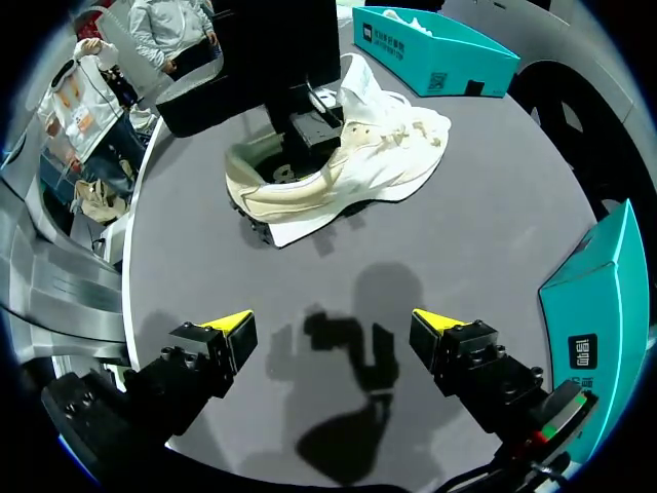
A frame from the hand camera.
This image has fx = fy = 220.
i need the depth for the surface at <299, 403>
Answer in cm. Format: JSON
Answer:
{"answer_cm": 18}
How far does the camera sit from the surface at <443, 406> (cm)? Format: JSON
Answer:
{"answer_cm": 16}
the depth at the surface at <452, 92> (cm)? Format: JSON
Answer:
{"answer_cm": 33}
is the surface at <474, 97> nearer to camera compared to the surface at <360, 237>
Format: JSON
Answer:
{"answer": false}
